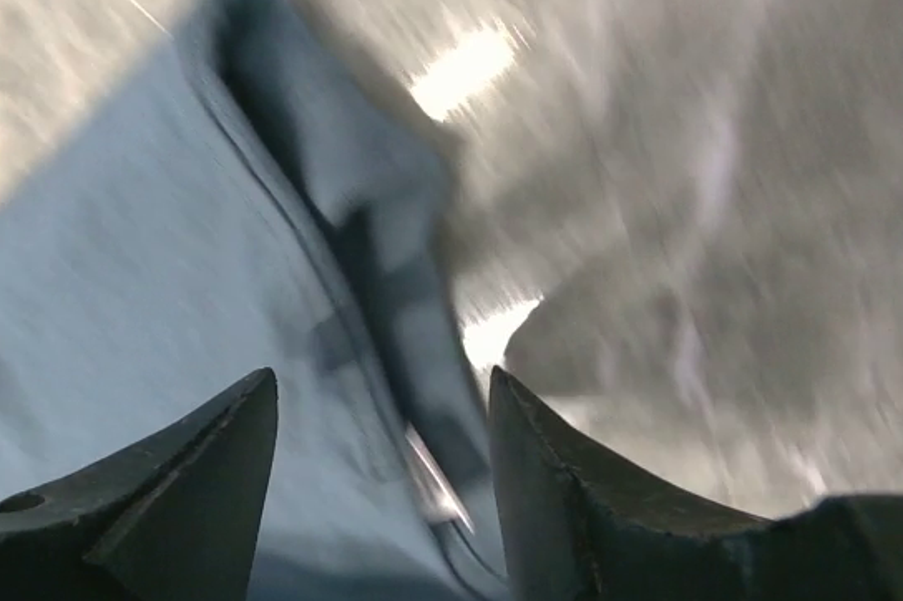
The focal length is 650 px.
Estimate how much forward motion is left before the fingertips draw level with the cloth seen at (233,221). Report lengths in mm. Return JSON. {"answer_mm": 27}
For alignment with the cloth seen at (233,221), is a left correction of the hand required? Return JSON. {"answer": true}
